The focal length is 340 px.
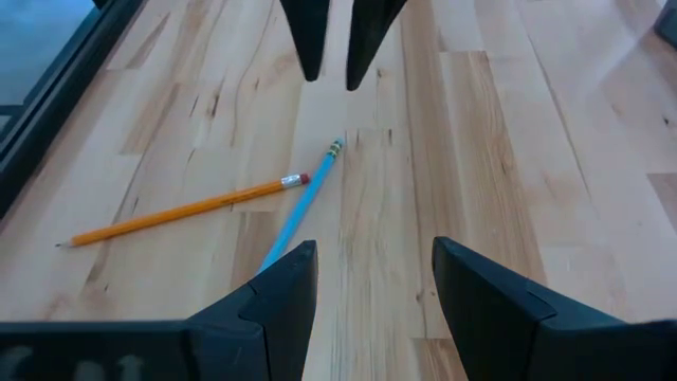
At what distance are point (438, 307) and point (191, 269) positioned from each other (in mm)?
164

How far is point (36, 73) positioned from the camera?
6.057 feet

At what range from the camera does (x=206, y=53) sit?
1.191ft

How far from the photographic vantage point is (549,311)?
0.199 ft

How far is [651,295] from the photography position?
0.654 ft

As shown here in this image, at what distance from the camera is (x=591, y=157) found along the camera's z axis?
9.96 inches

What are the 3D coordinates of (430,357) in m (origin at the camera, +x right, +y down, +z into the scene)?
(0.050, 0.092, 0.193)

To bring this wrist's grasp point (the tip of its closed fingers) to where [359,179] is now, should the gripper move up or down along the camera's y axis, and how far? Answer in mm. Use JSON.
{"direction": "up", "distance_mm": 31}

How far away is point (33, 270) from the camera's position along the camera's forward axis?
24.2cm

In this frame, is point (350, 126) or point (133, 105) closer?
point (350, 126)

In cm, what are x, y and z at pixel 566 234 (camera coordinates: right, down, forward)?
(14.8, 2.6, 22.4)

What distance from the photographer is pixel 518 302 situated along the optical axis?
0.06 meters

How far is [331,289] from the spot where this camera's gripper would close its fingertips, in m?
0.12

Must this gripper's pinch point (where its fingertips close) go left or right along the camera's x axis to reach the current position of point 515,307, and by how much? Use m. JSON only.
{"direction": "right", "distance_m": 0.022}

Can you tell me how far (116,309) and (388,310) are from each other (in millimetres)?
177

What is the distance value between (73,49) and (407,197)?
384 mm

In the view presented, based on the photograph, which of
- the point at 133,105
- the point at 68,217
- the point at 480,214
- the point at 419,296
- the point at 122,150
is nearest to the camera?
the point at 419,296

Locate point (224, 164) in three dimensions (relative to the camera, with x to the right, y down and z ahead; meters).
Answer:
(-0.096, -0.025, 0.280)

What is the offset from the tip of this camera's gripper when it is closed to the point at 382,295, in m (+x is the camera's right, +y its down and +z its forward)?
(0.015, 0.044, 0.104)

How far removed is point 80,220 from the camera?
262 millimetres

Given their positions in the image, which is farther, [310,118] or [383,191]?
[310,118]

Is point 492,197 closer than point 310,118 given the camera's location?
Yes

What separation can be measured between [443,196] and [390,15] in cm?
12.4

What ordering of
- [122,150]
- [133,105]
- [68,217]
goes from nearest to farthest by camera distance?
[68,217]
[122,150]
[133,105]

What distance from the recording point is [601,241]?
219 millimetres

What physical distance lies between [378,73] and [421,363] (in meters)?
0.25

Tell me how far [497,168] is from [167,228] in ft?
0.82
